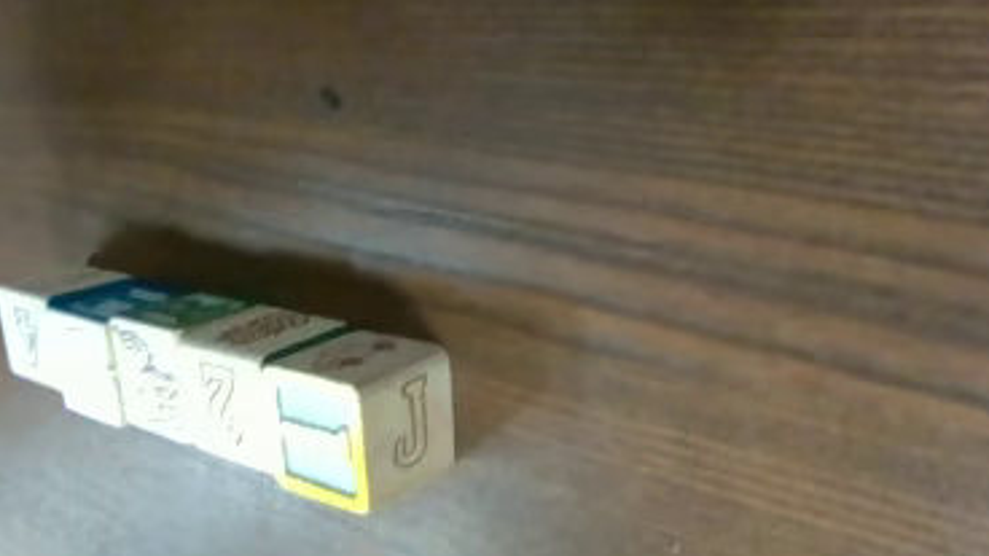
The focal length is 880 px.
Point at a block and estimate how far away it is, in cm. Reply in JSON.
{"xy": [358, 390], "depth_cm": 17.7}
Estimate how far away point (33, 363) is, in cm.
26.0
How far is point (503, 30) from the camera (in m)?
0.169
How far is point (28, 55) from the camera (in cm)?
27.2
